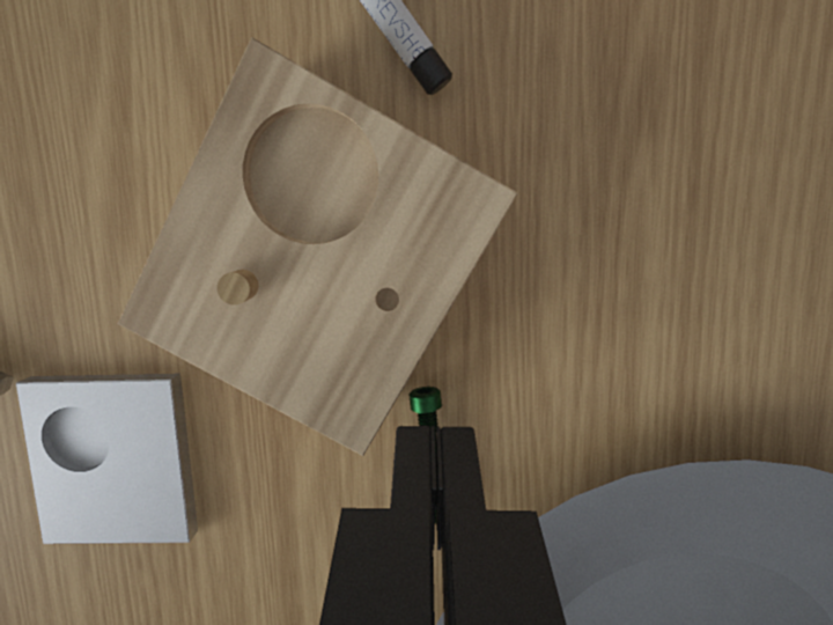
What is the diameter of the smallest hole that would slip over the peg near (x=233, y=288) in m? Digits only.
0.009

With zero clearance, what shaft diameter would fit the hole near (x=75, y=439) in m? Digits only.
0.027

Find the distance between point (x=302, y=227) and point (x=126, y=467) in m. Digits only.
0.128

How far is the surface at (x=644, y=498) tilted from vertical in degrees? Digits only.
64

